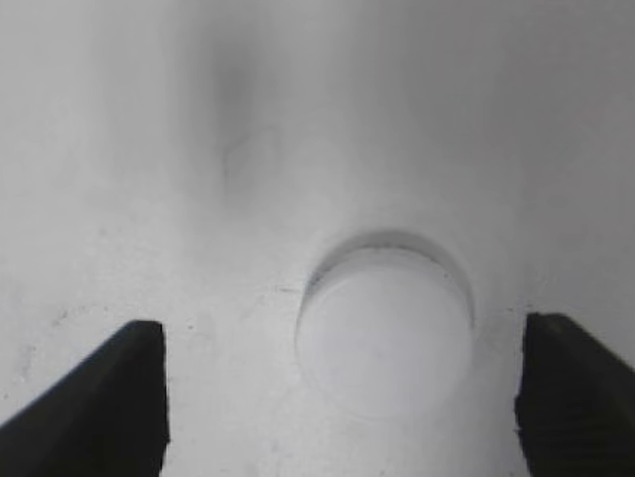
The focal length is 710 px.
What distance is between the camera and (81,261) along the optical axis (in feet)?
0.569

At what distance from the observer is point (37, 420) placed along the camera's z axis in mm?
88

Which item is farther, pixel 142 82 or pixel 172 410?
pixel 172 410

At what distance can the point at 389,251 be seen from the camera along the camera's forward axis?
161 mm

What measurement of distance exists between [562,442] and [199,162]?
0.316 feet

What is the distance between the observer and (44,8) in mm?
153

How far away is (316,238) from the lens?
16.3 cm

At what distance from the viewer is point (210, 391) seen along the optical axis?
0.594 feet

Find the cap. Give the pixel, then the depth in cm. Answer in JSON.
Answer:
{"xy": [386, 324], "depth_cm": 16.3}

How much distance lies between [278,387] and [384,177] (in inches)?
2.36

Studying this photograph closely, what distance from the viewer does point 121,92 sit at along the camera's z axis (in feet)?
0.516

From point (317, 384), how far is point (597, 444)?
3.29 inches

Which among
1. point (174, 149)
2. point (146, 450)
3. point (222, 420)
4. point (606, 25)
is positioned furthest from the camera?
point (222, 420)

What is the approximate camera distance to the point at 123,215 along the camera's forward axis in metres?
0.167

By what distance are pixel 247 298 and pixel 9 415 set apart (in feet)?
0.240

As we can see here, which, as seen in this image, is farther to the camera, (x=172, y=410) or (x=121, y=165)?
(x=172, y=410)

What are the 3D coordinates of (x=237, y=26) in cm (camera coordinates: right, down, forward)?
(-1.7, -4.4, 14.9)

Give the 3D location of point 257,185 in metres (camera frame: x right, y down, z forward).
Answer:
(-0.013, -0.012, 0.160)
